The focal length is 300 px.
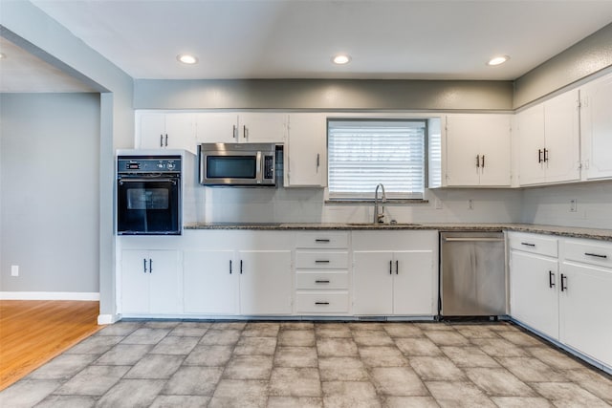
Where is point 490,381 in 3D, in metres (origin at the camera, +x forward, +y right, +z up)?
(1.86, 1.16, -1.12)

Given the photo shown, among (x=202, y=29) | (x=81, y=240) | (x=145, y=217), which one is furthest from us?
(x=81, y=240)

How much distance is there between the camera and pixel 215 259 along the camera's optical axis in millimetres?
2820

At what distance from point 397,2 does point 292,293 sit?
2466 millimetres

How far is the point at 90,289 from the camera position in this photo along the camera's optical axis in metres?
3.44

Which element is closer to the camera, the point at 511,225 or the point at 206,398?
the point at 206,398

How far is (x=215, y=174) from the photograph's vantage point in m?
3.07

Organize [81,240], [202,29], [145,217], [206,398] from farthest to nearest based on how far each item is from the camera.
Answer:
[81,240], [145,217], [202,29], [206,398]

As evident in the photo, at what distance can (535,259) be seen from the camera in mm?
2479

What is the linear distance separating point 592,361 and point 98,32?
4.35 meters

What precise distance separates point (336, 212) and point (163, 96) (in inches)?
89.3

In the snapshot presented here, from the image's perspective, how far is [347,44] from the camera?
247 centimetres

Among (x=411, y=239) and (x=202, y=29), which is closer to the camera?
(x=202, y=29)

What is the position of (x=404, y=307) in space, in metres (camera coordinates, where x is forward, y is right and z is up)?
(2.82, 0.94, -0.99)

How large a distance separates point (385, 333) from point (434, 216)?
1526 millimetres

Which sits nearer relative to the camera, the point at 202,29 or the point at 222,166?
the point at 202,29

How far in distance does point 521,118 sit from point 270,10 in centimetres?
274

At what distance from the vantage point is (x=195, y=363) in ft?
6.80

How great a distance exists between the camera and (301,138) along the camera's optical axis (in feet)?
10.4

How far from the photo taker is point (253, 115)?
320 centimetres

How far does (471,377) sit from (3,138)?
5221mm

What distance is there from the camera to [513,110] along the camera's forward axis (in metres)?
3.18

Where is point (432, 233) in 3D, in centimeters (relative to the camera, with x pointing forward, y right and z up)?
(284, 122, -28)
